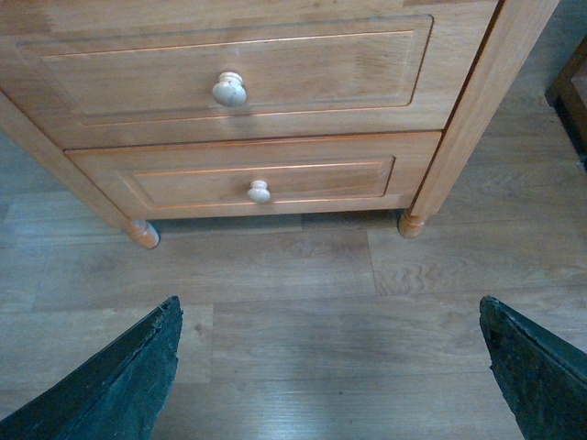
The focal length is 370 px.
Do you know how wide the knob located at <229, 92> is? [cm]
The physical width of the knob located at <229, 92> comes out to 2.3 cm.

